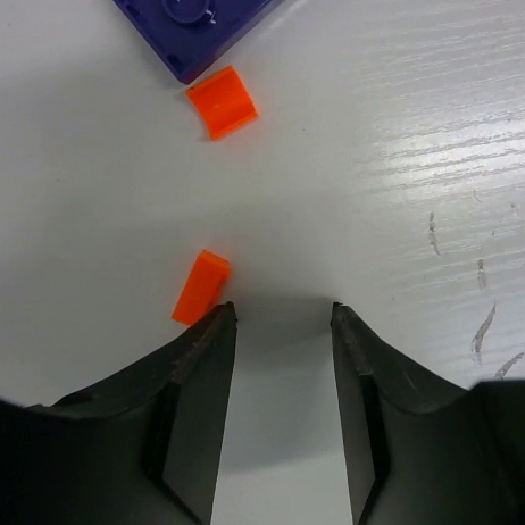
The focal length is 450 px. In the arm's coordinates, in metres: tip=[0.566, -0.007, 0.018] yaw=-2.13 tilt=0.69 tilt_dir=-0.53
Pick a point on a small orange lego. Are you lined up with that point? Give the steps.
Small orange lego: at (201, 286)
Going straight down, the gripper lands at: (282, 313)
Offset right in the image ≈ -0.026 m
Offset up in the image ≈ 0.010 m
Image right, in the arm's axes = (cos(yaw), sin(yaw)) = (cos(-2.13), sin(-2.13)) = (-0.531, -0.848)
Image up, in the arm's axes = (-sin(yaw), cos(yaw)) = (0.848, -0.531)
Move = offset right * image right + offset up * image up = -0.026 * (-0.531, -0.848) + 0.010 * (0.848, -0.531) = (0.022, 0.017) m
New position = tip + move = (0.566, -0.007) + (0.022, 0.017) = (0.588, 0.010) m
Distance to move = sqrt(0.022^2 + 0.017^2) = 0.028 m
Lined up (within 0.02 m)? 0.028 >= 0.02, so no
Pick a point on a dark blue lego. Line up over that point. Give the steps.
Dark blue lego: at (201, 14)
Going straight down, the gripper lands at: (282, 313)
Offset right in the image ≈ -0.020 m
Offset up in the image ≈ 0.089 m
Image right, in the arm's axes = (cos(yaw), sin(yaw)) = (cos(-2.13), sin(-2.13)) = (-0.531, -0.848)
Image up, in the arm's axes = (-sin(yaw), cos(yaw)) = (0.848, -0.531)
Move = offset right * image right + offset up * image up = -0.020 * (-0.531, -0.848) + 0.089 * (0.848, -0.531) = (0.086, -0.030) m
New position = tip + move = (0.566, -0.007) + (0.086, -0.030) = (0.652, -0.037) m
Distance to move = sqrt(0.086^2 + (-0.030)^2) = 0.091 m
Already lined up (within 0.02 m)? 0.091 >= 0.02, so no
